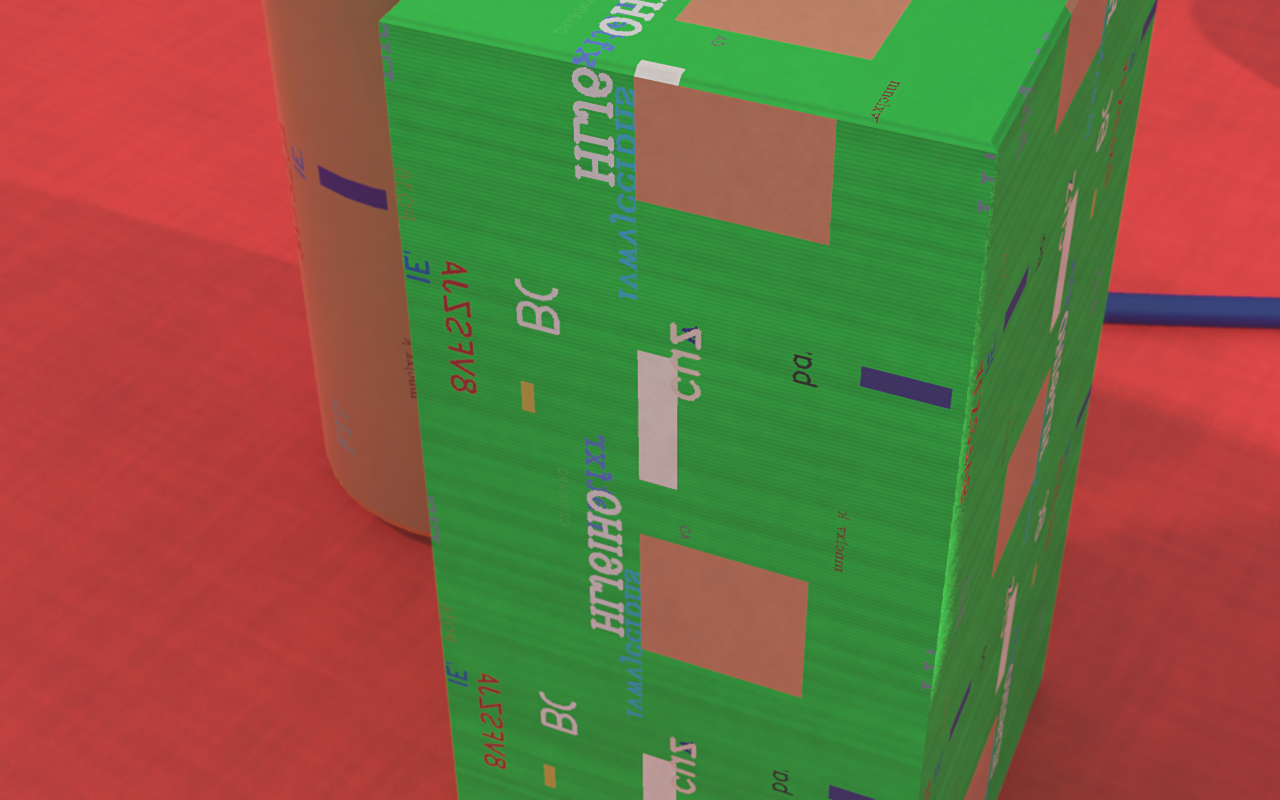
As far as I can tell, the spot at x=386, y=194 is 32.3 centimetres from the camera.
Comparing the spot at x=1113, y=655 with the spot at x=644, y=686, the object at greater depth is the spot at x=1113, y=655.
The image puts the spot at x=718, y=276 at a depth of 20.5 centimetres.
Measured from the camera, the spot at x=1063, y=521 is 31.5 centimetres away.
The extra depth of the spot at x=1168, y=386 over the spot at x=543, y=200 is 19.9 centimetres.
The spot at x=718, y=276 and the spot at x=1063, y=521 are 12.8 centimetres apart.
